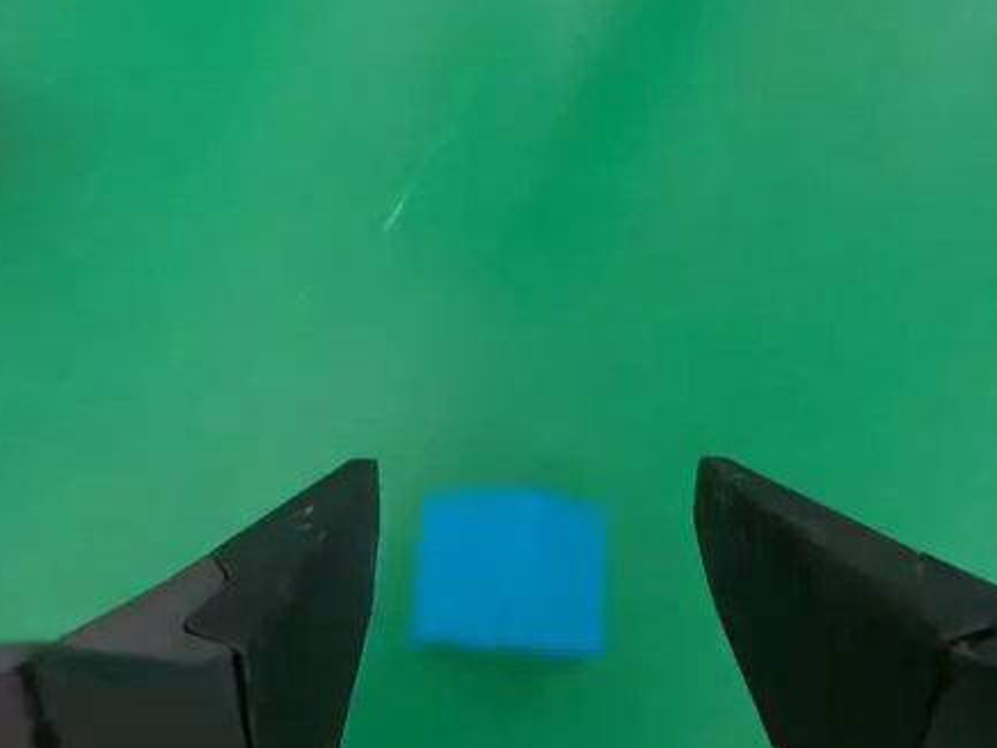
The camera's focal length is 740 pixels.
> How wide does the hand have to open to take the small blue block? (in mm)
around 36 millimetres
